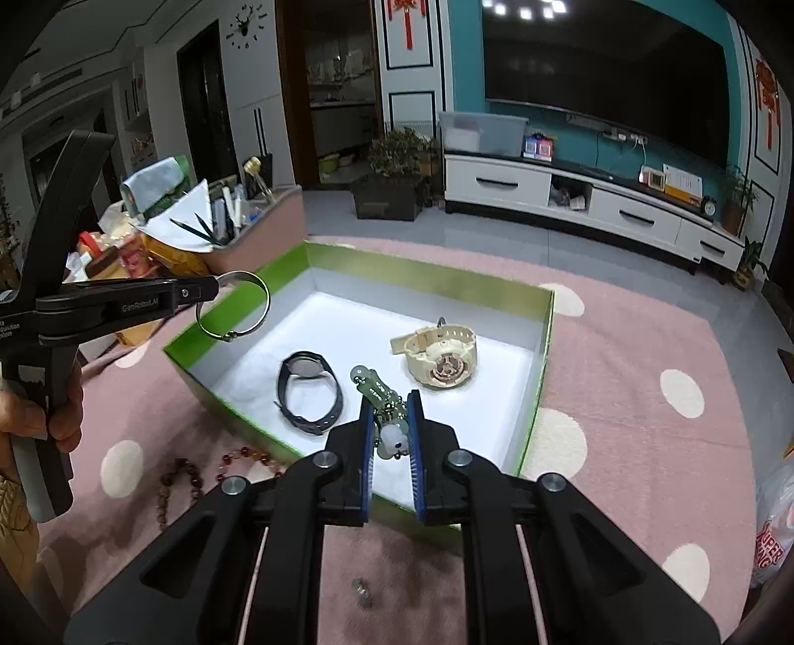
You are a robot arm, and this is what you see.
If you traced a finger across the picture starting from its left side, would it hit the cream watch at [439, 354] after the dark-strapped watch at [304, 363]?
yes

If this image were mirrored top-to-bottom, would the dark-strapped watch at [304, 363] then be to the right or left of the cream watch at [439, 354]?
left

